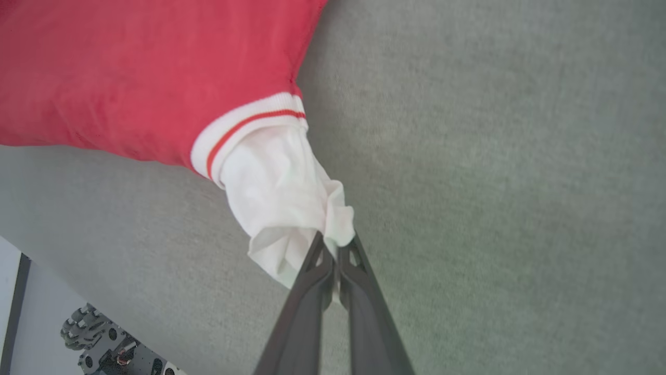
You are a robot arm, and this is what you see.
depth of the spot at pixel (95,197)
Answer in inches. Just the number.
8.1
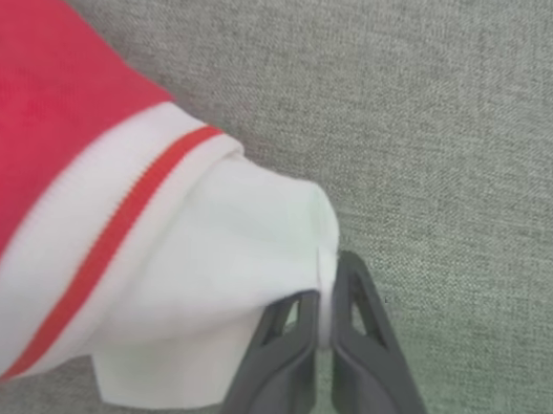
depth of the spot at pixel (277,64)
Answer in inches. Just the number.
5.4
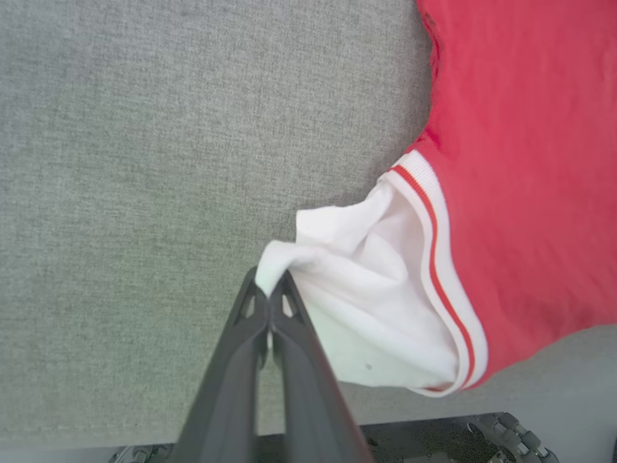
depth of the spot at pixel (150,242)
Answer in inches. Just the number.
4.7
